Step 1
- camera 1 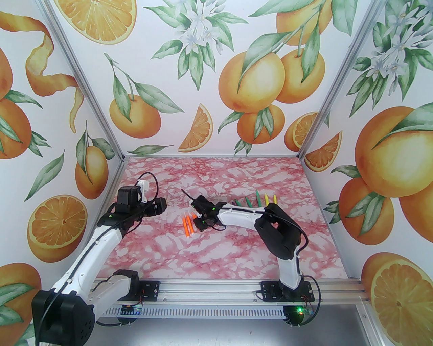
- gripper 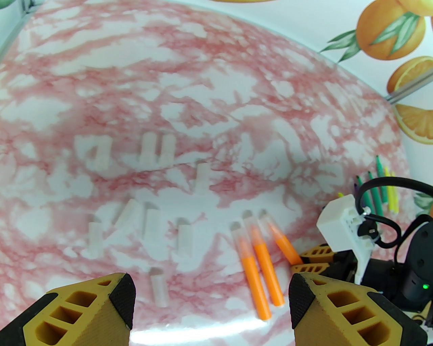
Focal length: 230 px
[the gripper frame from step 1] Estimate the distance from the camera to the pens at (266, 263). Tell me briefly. Estimated at 25.7 centimeters.
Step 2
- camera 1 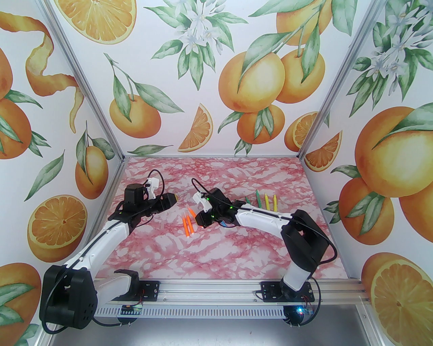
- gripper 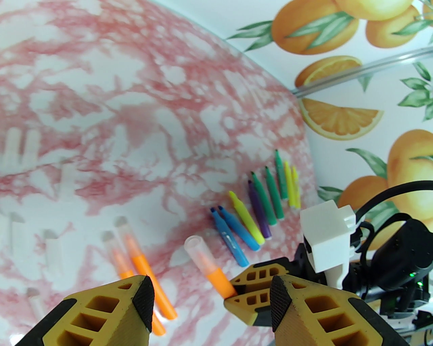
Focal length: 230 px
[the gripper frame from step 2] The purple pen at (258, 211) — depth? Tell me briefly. 41.1 centimeters.
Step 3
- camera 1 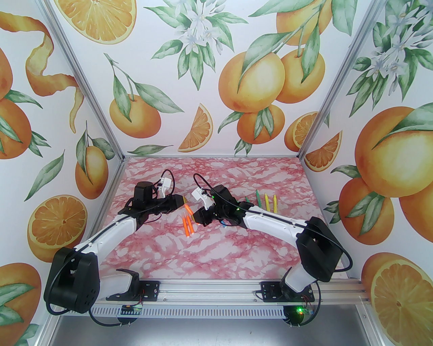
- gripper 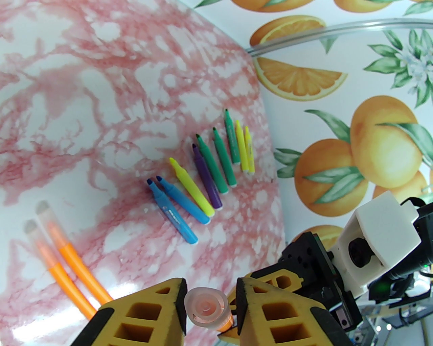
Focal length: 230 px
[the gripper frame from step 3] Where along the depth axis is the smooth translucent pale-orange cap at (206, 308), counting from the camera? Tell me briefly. 8.6 centimeters or so.
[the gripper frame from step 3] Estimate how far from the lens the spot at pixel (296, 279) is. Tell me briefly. That's 14.2 centimeters.
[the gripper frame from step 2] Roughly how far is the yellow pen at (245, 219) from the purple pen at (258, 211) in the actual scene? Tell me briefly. Looks like 4.9 centimeters.
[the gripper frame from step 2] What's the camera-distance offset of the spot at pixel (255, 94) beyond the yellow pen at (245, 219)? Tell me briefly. 15.4 centimeters, approximately.
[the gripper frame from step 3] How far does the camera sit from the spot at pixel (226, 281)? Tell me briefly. Approximately 40.0 centimeters.
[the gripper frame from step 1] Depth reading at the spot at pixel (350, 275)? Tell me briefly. Depth: 18.8 centimeters.
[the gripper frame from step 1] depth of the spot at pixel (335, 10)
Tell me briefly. It's roughly 35.4 centimeters from the lens.
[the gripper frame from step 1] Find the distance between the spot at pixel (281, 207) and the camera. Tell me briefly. It's roughly 30.0 centimeters from the lens.
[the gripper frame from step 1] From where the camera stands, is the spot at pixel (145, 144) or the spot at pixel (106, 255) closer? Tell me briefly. The nearer one is the spot at pixel (106, 255).
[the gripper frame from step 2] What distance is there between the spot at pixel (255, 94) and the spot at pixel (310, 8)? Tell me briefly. ~28.0 centimeters
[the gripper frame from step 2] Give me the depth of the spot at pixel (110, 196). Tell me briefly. Looks like 22.4 centimeters.
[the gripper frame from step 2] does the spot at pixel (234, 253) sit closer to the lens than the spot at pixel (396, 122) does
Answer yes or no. Yes
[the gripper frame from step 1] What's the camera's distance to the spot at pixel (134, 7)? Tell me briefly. Somewhere near 30.6 centimeters.
